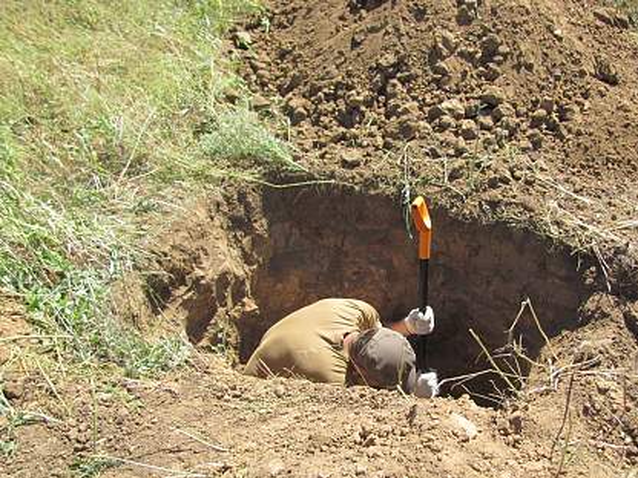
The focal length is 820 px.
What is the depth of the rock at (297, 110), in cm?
393.4
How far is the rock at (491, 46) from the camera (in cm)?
379.3
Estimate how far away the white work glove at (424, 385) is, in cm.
313.5
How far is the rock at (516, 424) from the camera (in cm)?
264.3
